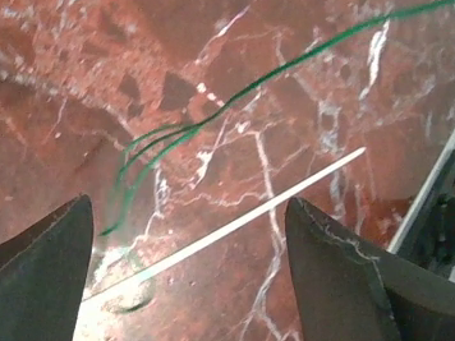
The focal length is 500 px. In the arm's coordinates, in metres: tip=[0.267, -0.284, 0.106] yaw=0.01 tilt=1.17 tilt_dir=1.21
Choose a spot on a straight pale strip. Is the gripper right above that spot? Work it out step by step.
Straight pale strip: pixel (125, 285)
Spot straight below the gripper: (24, 213)
Error right in the image ~ 0.057 m
Error up in the image ~ -0.038 m
Image right, in the arm's axes = (cos(yaw), sin(yaw)) = (cos(0.01), sin(0.01)) = (1.000, 0.010)
Image up, in the arm's axes = (-sin(yaw), cos(yaw)) = (-0.010, 1.000)
Move = error right * image right + error up * image up = 0.057 * (1.000, 0.010) + (-0.038) * (-0.010, 1.000) = (0.057, -0.037) m
Goal = tip + move = (0.267, -0.284) + (0.057, -0.037) = (0.324, -0.321) m
Distance to move = sqrt(0.057**2 + (-0.037)**2) = 0.068 m
Lined up (within 0.02 m)? 0.068 >= 0.02, so no
